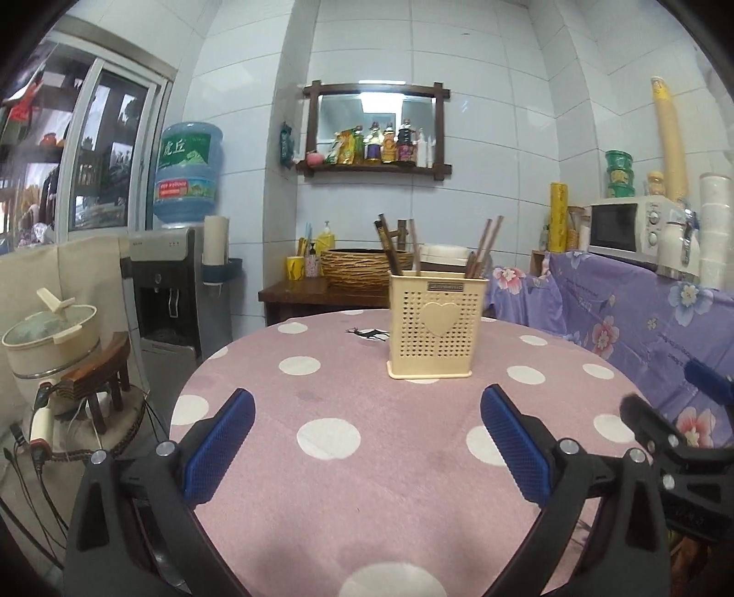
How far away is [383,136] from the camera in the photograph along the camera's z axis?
118.3 centimetres

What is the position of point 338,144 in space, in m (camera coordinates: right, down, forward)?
(-0.140, -0.796, 1.200)

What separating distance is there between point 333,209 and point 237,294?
2.100 feet

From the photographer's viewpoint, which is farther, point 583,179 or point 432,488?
point 583,179

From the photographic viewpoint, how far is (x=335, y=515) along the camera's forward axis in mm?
179

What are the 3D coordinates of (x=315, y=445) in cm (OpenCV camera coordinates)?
(-5.4, 14.2, 26.5)

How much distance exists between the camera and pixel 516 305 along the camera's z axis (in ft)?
2.963

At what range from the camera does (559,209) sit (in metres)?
1.074

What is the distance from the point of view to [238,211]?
3.261 ft

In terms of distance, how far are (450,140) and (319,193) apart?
2.447 feet

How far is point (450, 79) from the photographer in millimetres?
1126

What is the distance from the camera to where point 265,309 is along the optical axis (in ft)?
3.567

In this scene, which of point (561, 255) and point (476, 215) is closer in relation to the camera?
point (561, 255)

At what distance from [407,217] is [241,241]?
0.802 m

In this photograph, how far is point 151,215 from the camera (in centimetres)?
87.4

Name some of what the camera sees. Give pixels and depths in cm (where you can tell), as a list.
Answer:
- water dispenser (165, 294)
- woven basket (367, 267): 99.5 cm
- dark side table (321, 294): 99.5 cm
- round pink polka-dot table (321, 413): 32.0 cm
- cream perforated utensil holder (435, 325): 38.9 cm

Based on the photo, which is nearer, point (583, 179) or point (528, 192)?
point (583, 179)

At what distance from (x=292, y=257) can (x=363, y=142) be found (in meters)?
0.663
